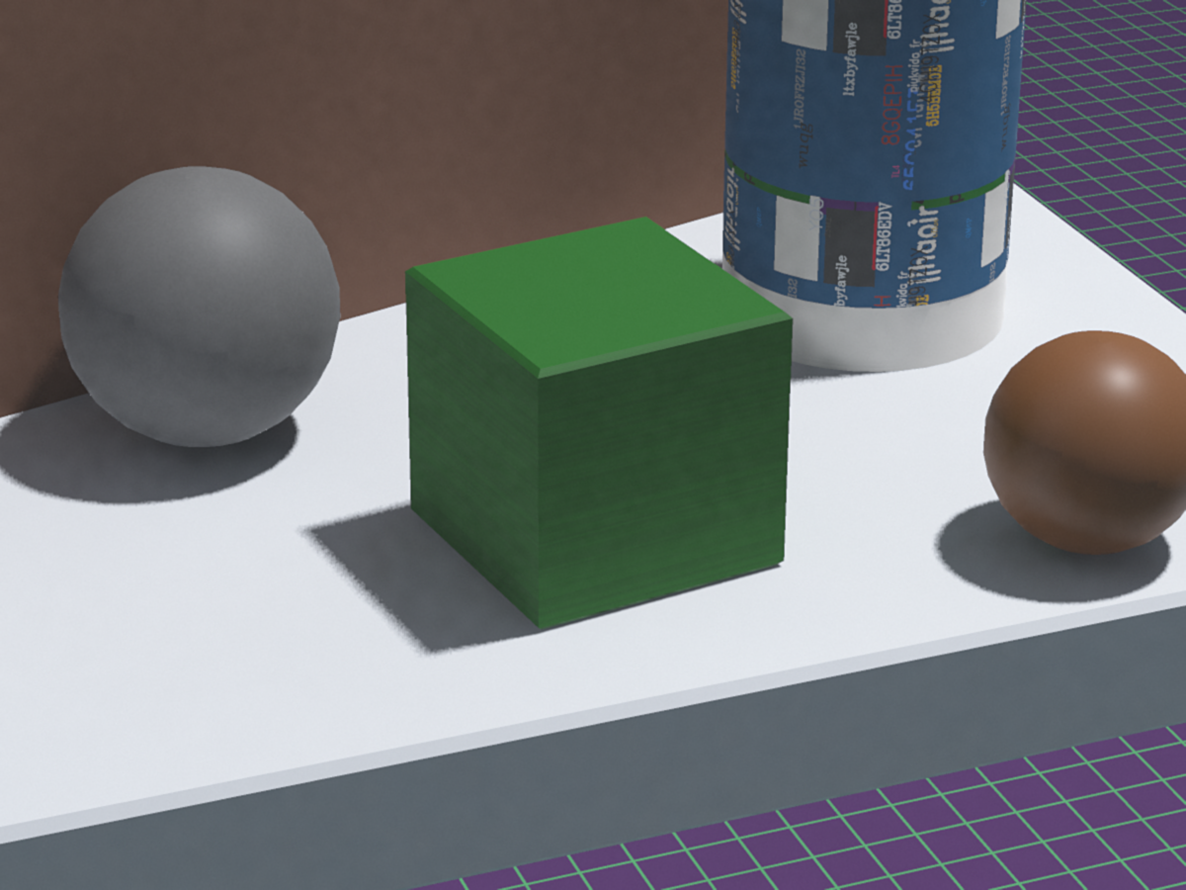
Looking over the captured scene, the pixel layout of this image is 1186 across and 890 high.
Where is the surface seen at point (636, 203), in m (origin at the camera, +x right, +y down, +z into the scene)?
(0.010, -0.057, 0.751)

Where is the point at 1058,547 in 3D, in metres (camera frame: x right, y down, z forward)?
(0.089, 0.020, 0.613)

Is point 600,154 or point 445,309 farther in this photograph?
point 600,154

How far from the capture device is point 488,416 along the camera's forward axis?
0.589 m

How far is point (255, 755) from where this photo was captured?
553 mm

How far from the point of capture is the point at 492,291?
59.7cm

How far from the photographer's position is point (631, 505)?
0.589 metres

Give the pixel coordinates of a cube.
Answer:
(598,418)

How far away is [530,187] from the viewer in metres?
0.730

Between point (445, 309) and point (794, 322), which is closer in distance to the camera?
point (445, 309)

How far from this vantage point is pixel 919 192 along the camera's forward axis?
0.672 meters

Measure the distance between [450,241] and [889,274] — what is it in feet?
0.342

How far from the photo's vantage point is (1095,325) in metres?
0.712

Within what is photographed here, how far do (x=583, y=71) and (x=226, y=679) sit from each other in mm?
207

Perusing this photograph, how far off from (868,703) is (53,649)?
0.149 meters

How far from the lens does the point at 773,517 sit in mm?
607

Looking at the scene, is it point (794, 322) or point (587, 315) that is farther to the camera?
point (794, 322)

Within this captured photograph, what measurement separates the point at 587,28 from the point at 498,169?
38 mm
